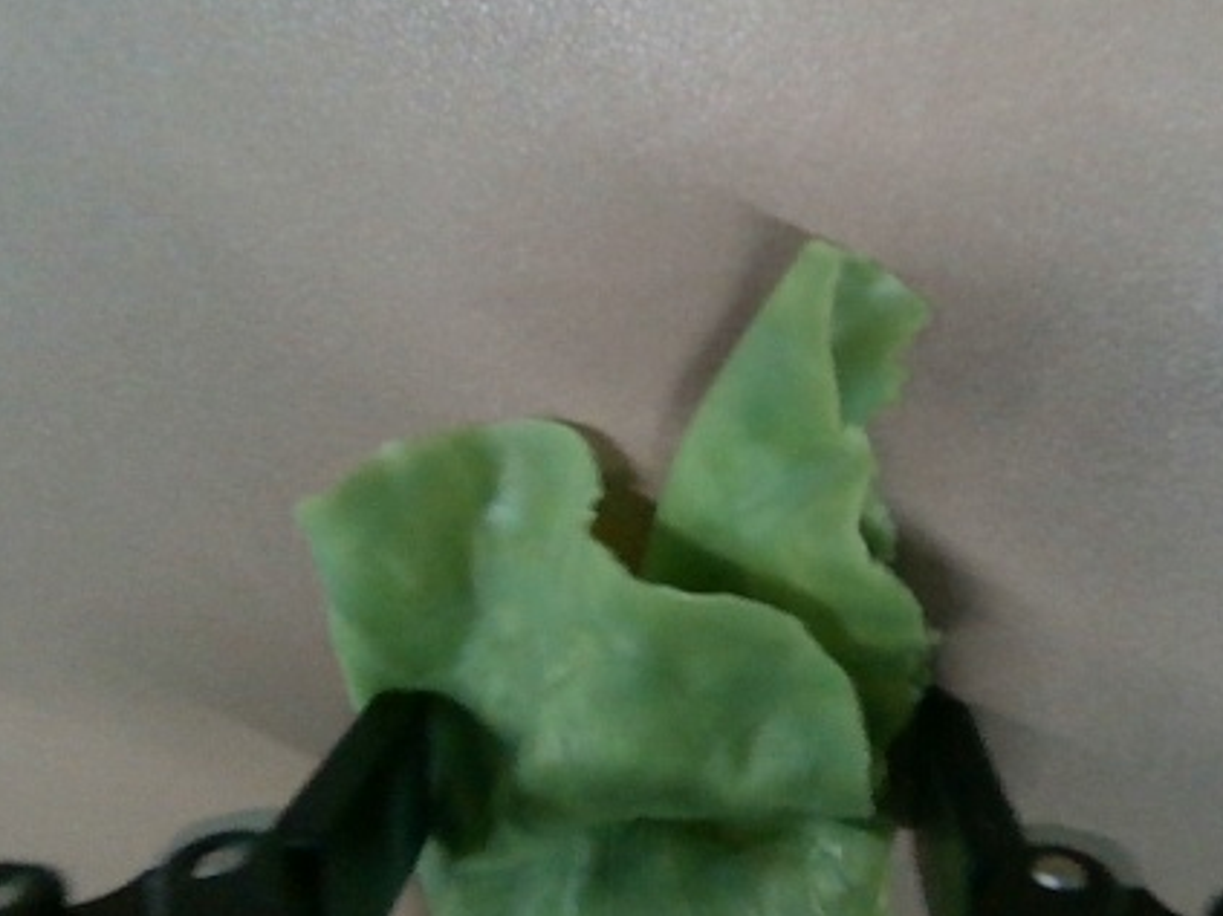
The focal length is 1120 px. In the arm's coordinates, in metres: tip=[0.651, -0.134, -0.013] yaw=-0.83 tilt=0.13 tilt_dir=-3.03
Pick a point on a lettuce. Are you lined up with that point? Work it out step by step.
Lettuce: pixel (660, 862)
Spot straight below the gripper: (667, 779)
Error right in the picture ≈ 0.004 m
Error up in the picture ≈ 0.010 m (measured in the arm's xy plane; from this camera angle, the point appears below the landing spot)
Picture right, in the arm's axes = (cos(yaw), sin(yaw)) = (cos(-0.83), sin(-0.83)) = (0.675, -0.738)
Picture up, in the arm's axes = (-sin(yaw), cos(yaw)) = (0.738, 0.675)
Move = error right · picture right + error up · picture up = 0.004 · (0.675, -0.738) + 0.010 · (0.738, 0.675) = (0.010, 0.004) m
Goal = tip + move = (0.651, -0.134) + (0.010, 0.004) = (0.661, -0.130) m
Length of the move = √(0.010² + 0.004²) = 0.011 m
Lined up (within 0.02 m)? 0.011 < 0.02, so yes
